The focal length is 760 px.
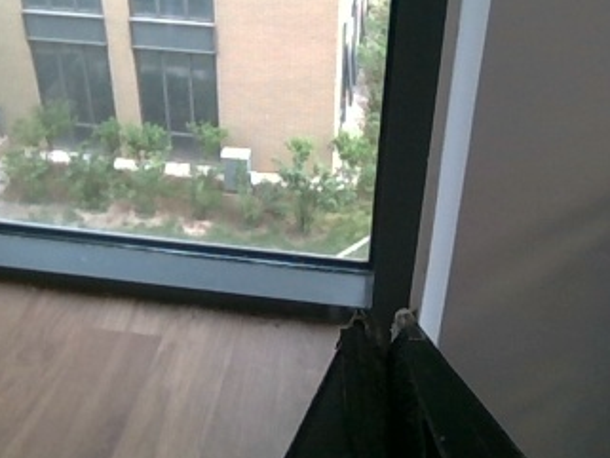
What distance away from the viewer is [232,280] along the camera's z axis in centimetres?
118.3

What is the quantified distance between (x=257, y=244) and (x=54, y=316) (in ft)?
1.072

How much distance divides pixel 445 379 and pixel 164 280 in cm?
112.8

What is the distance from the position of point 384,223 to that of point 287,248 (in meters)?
0.278

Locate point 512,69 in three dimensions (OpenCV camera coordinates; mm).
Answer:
(146, -113, 526)

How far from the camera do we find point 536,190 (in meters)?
0.578

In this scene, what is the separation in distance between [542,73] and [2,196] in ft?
3.243

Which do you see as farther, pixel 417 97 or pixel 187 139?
pixel 187 139

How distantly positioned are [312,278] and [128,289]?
0.939ft

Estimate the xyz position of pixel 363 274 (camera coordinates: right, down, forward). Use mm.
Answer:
(92, 69, 1191)

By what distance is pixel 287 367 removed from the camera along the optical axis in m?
1.074

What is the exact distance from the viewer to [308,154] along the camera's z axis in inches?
42.70

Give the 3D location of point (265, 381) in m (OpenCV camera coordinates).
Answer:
(-0.054, 0.206, 1.054)

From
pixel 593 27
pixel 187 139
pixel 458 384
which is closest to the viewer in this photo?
pixel 458 384

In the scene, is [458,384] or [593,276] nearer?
[458,384]

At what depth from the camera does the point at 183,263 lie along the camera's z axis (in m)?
1.217

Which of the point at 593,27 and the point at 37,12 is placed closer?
the point at 593,27

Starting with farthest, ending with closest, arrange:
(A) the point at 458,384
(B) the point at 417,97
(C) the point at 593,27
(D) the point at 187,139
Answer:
(D) the point at 187,139
(B) the point at 417,97
(C) the point at 593,27
(A) the point at 458,384

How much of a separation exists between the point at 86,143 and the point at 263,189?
0.913 ft

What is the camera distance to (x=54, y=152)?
1174 mm

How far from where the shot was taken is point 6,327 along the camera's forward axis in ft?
3.724

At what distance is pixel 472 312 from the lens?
2.179ft

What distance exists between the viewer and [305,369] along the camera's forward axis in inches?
42.30
